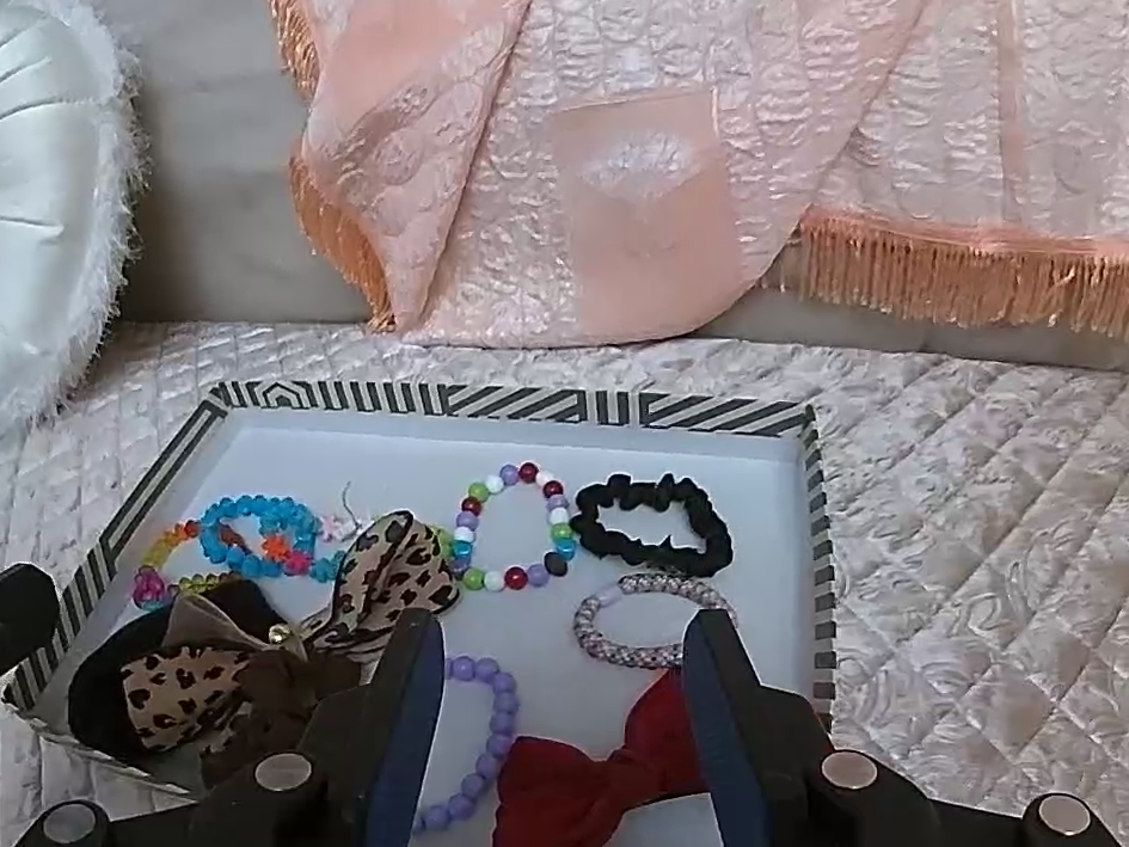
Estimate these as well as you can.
| which farther the red bow at x=560, y=801 vs the black scrunchie | the black scrunchie |
| breadth of the black scrunchie | 0.07 m |
| true distance the red bow at x=560, y=801 to the black scrunchie at x=627, y=493 | 0.15 m |
